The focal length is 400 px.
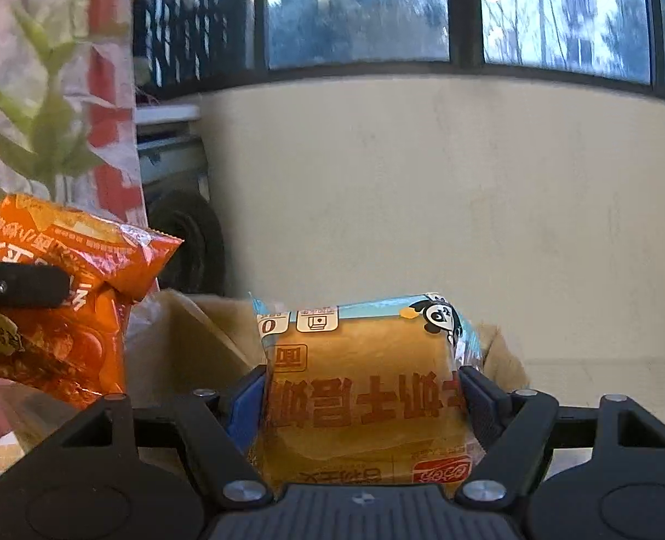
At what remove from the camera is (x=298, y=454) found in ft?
0.390

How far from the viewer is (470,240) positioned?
1.255m

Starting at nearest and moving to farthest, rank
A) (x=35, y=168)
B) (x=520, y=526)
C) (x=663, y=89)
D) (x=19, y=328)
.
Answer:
(x=520, y=526), (x=19, y=328), (x=35, y=168), (x=663, y=89)

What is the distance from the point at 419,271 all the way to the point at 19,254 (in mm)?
1262

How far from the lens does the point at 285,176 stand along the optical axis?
1338mm

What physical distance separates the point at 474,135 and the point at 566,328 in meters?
0.746

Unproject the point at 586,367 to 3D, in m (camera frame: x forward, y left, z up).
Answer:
(1.267, -0.933, -0.361)

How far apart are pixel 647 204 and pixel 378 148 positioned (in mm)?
924

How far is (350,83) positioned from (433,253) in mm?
611

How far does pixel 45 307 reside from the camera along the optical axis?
0.146m

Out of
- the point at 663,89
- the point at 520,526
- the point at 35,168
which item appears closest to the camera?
the point at 520,526

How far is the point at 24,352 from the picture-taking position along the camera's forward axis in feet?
0.479

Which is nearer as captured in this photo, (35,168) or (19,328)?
(19,328)

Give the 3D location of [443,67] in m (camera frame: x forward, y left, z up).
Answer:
(1.178, -0.352, 0.663)

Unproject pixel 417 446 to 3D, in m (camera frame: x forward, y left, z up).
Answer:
(0.115, -0.025, -0.054)

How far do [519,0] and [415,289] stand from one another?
1087 mm

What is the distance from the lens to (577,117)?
3.389 feet

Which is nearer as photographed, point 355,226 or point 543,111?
point 543,111

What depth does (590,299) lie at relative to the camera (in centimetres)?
120.5

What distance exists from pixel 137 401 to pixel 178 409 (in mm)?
261

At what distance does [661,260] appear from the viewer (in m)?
1.076

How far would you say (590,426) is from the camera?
7.4 centimetres
